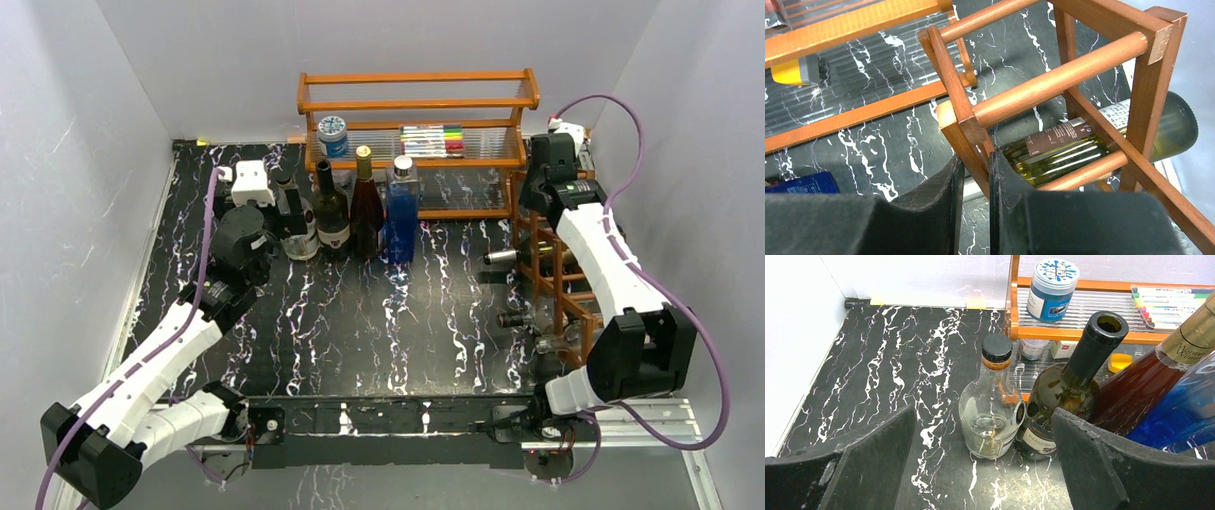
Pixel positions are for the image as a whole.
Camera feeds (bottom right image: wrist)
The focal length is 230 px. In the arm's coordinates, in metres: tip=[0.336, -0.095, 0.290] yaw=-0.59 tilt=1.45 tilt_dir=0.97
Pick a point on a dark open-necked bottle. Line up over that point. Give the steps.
Dark open-necked bottle: at (1075, 396)
Going straight down, the gripper lands at: (978, 485)
Offset right in the picture ≈ 0.098 m
Offset up in the picture ≈ 0.053 m
Picture right, in the arm's axes = (cos(yaw), sin(yaw)) = (cos(-0.59), sin(-0.59)) = (0.831, -0.556)
Picture up, in the arm's axes = (-sin(yaw), cos(yaw)) = (0.556, 0.831)
Move = offset right × picture right + offset up × picture up = 0.098 × (0.831, -0.556) + 0.053 × (0.556, 0.831) = (0.111, -0.010) m
Target = tip + move = (0.336, -0.095) + (0.111, -0.010) = (0.447, -0.105) m
Distance to move = √(0.111² + (-0.010)²) = 0.111 m
Lined up already (within 0.02 m)? 0.111 ≥ 0.02, so no
